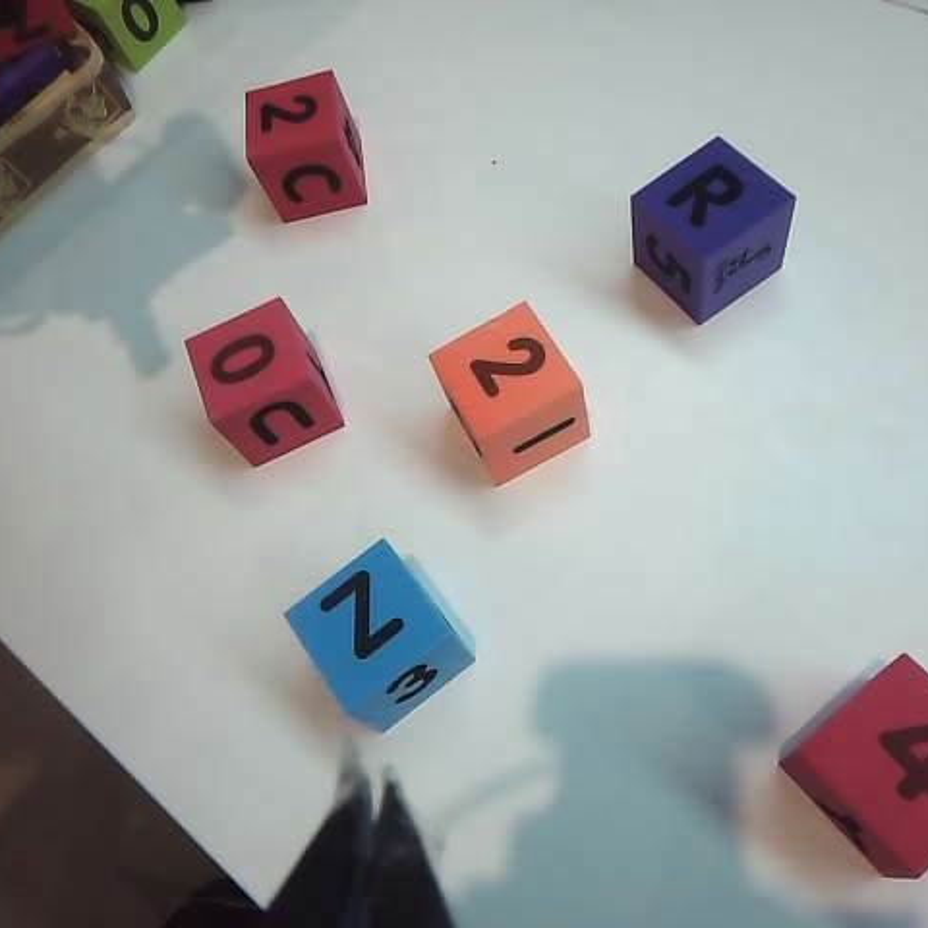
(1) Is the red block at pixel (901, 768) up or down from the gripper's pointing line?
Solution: down
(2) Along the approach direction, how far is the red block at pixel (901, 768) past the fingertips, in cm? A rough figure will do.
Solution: 13
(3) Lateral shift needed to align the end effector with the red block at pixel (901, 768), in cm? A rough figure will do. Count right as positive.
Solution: 15
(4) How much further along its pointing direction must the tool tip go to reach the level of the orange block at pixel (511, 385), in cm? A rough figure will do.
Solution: 27
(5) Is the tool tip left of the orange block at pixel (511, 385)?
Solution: Yes.
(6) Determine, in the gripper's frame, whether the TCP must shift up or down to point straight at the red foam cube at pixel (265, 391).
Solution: down
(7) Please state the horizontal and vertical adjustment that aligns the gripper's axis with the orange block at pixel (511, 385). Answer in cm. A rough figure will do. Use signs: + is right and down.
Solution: (3, 9)
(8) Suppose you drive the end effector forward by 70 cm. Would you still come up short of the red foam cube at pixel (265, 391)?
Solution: No.
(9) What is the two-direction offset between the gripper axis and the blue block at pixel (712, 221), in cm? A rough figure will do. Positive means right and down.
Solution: (11, 3)
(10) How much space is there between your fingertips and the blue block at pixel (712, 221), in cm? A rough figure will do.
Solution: 34
